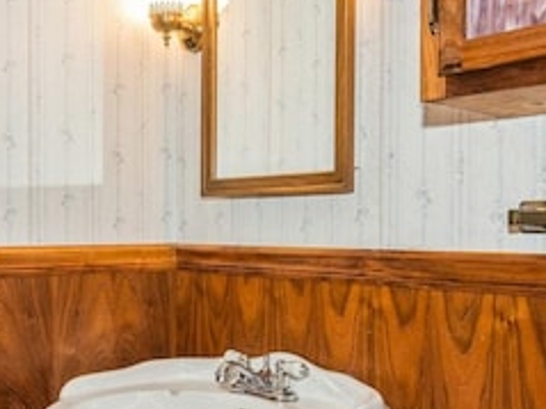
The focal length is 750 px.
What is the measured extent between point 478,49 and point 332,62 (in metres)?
0.53

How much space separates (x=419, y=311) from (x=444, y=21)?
537mm

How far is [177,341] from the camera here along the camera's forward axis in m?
1.83

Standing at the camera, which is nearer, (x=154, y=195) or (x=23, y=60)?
(x=23, y=60)

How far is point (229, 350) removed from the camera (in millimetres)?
1616

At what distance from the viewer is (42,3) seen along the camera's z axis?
1.60m

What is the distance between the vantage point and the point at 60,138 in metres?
1.63

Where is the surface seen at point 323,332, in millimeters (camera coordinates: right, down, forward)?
(96, 259, 1538)

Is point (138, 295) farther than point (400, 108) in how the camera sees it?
Yes

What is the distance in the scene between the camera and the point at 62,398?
144cm

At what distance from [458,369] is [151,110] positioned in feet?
3.09

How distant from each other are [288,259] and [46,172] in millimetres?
556

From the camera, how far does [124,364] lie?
1722mm

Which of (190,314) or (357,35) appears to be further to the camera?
(190,314)

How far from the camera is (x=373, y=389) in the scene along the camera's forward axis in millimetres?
1421

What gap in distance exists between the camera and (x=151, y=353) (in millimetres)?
1784

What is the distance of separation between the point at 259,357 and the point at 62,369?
0.43 meters

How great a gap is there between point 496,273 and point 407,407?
0.30m

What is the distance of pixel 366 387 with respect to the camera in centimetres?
140

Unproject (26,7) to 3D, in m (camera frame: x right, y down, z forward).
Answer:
(-0.53, -0.42, 1.57)

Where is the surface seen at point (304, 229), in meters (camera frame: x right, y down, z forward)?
(0.06, 0.05, 1.61)
